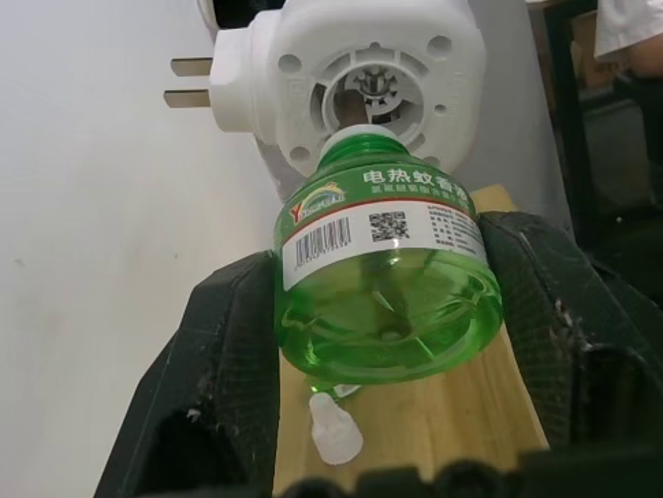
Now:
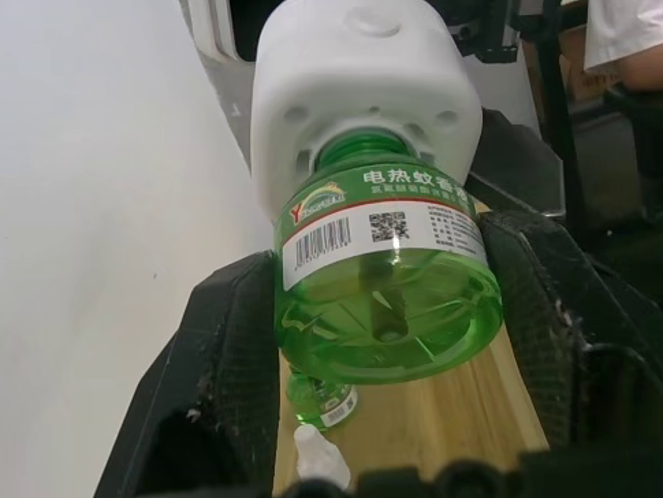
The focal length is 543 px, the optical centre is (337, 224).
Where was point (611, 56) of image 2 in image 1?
[621, 44]
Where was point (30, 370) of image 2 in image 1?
[64, 341]
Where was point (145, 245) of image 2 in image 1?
[165, 228]
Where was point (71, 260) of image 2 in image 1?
[98, 240]
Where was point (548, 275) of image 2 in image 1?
on the gripper
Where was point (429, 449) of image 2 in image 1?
[438, 417]
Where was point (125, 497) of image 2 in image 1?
on the gripper
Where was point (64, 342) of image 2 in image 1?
[93, 317]
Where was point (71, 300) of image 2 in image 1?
[99, 278]
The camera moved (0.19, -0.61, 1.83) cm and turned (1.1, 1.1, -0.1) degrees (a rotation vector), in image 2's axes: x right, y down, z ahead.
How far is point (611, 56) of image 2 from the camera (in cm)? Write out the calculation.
Match in image 1: (621, 44)
Lens distortion: small
Corrected for the turn = (621, 44) rotated by (-1.1, -1.1, 0.1) degrees = (606, 58)
Shift in x = 606 − 611 = -5 px, too small to triangulate
Depth ≈ 84.2 cm
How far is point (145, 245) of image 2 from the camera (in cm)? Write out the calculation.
Match in image 1: (165, 228)
Lens distortion: small
Corrected for the turn = (165, 228) rotated by (-1.1, -1.1, 0.1) degrees = (153, 238)
Shift in x = 153 − 145 = 8 px, too small to triangulate
Depth ≈ 47.3 cm
